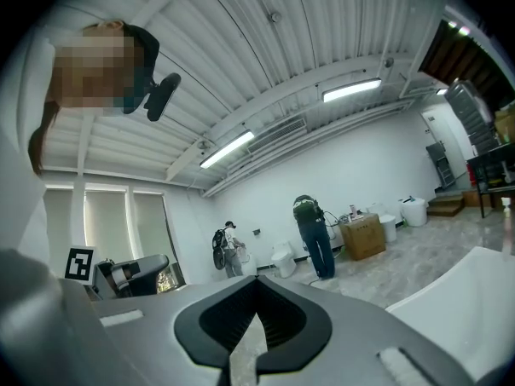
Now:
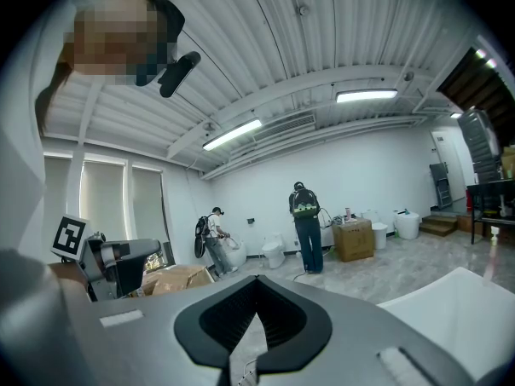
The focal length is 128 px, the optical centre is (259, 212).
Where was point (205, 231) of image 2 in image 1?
moved
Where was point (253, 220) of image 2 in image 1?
[259, 231]
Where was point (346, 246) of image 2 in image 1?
[357, 244]
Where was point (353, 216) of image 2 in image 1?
[359, 212]
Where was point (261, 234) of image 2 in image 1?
[269, 244]
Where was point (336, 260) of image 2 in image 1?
[348, 260]
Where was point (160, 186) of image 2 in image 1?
[163, 208]
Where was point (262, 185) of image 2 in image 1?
[263, 195]
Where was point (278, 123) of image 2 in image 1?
[270, 131]
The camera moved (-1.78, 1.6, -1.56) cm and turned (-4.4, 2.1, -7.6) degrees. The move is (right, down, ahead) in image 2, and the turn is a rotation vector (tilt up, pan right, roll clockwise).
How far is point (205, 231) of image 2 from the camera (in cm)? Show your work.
In image 1: it moved, so can't triangulate
Estimated depth ~ 245.1 cm
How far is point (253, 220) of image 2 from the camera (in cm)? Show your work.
In image 1: (259, 231)
Lens distortion: small
Corrected for the turn = (259, 231) rotated by (4.4, -2.1, 7.6) degrees = (252, 221)
Disparity in x = 252 - 253 = -1 px, too small to triangulate
Estimated depth ~ 325.5 cm
